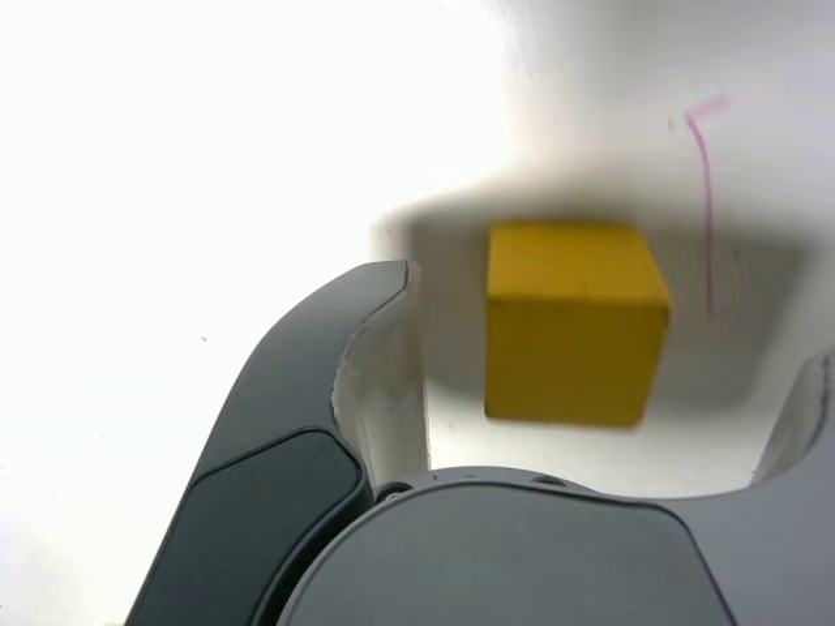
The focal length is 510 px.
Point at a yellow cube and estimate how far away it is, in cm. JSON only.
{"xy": [578, 299], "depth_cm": 11.2}
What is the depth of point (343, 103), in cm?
13.3
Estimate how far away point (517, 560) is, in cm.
5.2
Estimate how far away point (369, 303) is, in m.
0.10
